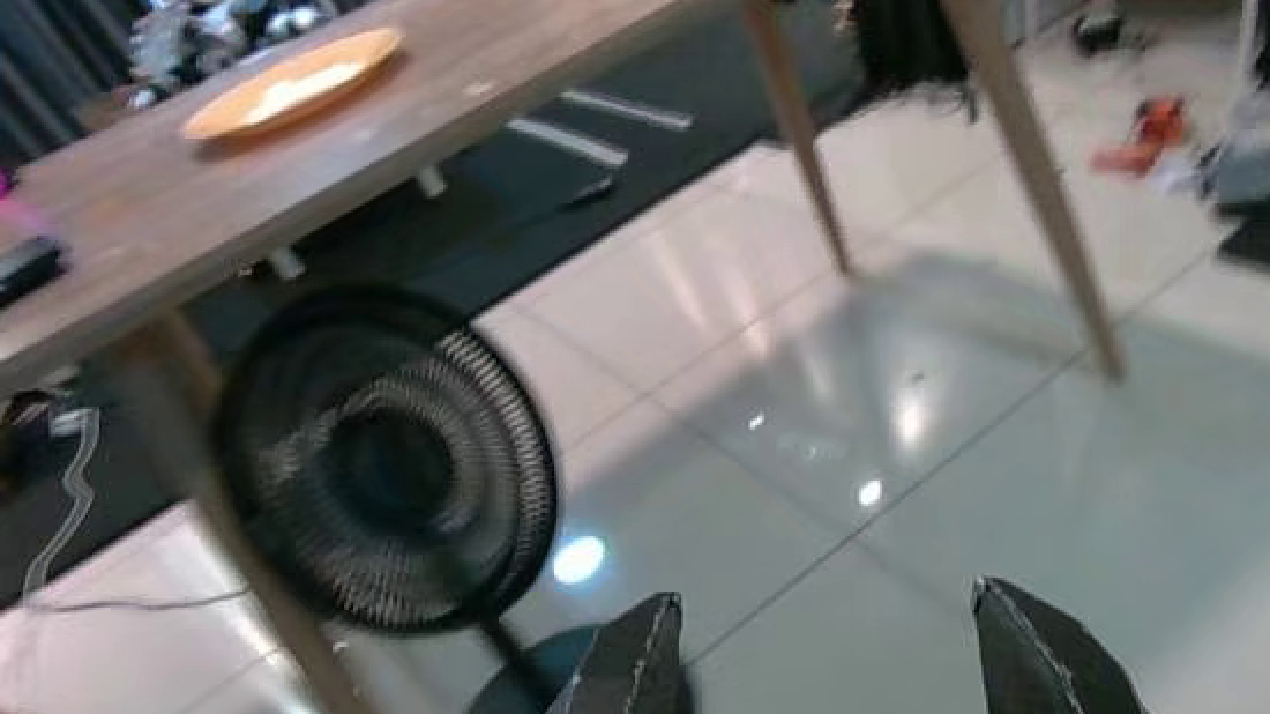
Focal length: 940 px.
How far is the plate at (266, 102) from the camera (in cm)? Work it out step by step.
Actual size: about 20.7 cm
Opposite edges: (192, 139), (401, 35)
Size in pixels = sqrt((401 - 192)^2 + (139 - 35)^2) = 233 px
Distance = focal length * actual size / size in pixels = 940 * 20.7 / 233 = 83.5 cm
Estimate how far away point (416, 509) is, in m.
0.800
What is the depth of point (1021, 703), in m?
0.091
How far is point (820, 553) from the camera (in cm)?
118.1
